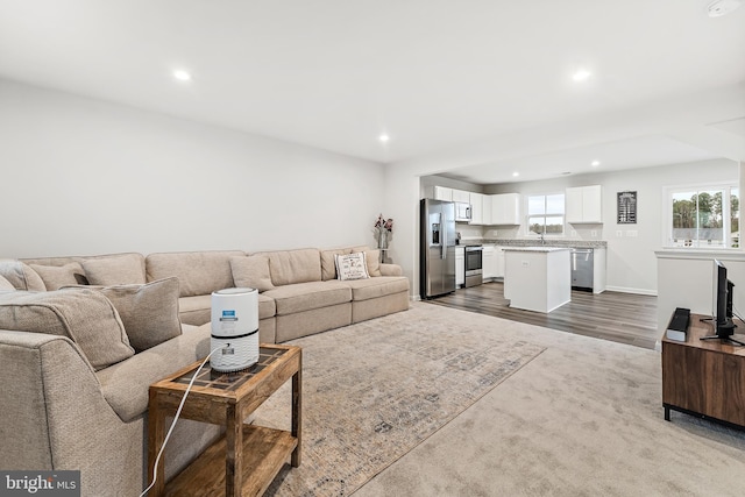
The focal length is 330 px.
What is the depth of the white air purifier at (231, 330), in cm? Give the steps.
Opposite edges: (235, 287), (235, 372)
True size ≈ 34.4 cm
Apparent size = 372 − 287 = 85 px
Depth = focal length × true size / apparent size = 330 × 34.4 / 85 = 133.6 cm
